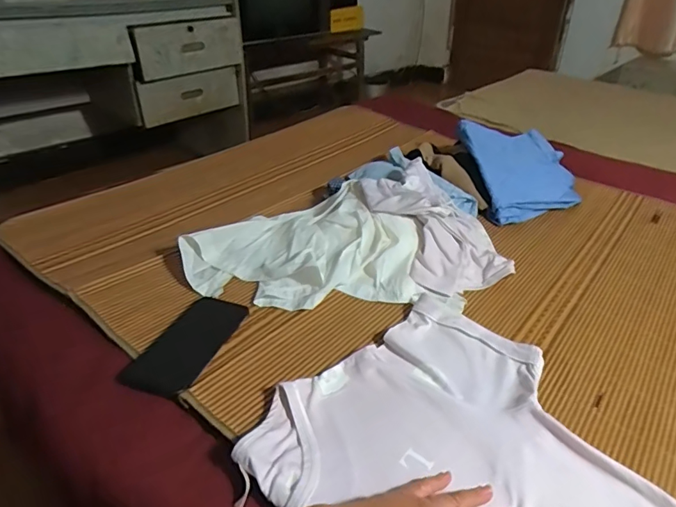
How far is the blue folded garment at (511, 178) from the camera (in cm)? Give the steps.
Opposite edges: (467, 119), (506, 224)
Actual size across the view: about 25.6 cm
Apparent size = sqrt((506 - 467)^2 + (224 - 119)^2) = 112 px
Focal length: about 460 px
Distance = focal length * actual size / apparent size = 460 * 25.6 / 112 = 105.1 cm
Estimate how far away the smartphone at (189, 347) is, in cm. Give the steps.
Opposite edges: (140, 391), (234, 303)
Actual size across the view: about 16.7 cm
Apparent size = sqrt((234 - 140)^2 + (391 - 303)^2) = 129 px
Distance = focal length * actual size / apparent size = 460 * 16.7 / 129 = 59.6 cm
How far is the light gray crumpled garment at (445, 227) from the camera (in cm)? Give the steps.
Opposite edges: (384, 178), (478, 290)
Actual size across the view: about 25.9 cm
Apparent size = sqrt((478 - 384)^2 + (290 - 178)^2) = 146 px
Distance = focal length * actual size / apparent size = 460 * 25.9 / 146 = 81.6 cm
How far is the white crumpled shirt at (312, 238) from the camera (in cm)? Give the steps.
Opposite edges: (181, 257), (419, 240)
Actual size across the view: about 39.6 cm
Apparent size = sqrt((419 - 181)^2 + (257 - 240)^2) = 239 px
Distance = focal length * actual size / apparent size = 460 * 39.6 / 239 = 76.2 cm
